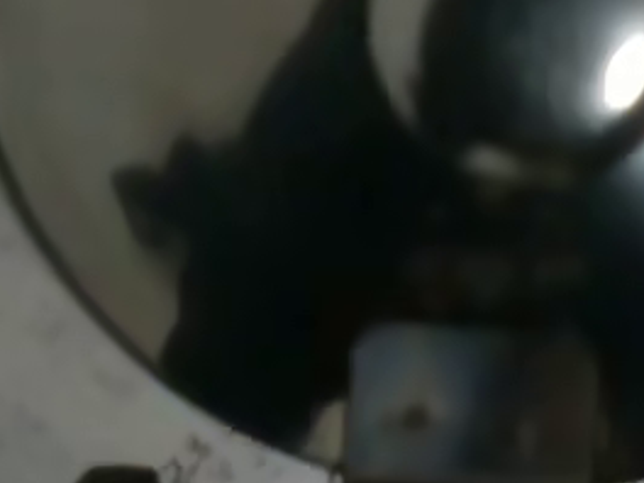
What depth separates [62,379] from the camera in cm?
17.9

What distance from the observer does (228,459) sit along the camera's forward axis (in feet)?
0.592

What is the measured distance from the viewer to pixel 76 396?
7.05 inches

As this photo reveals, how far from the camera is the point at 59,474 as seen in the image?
182mm

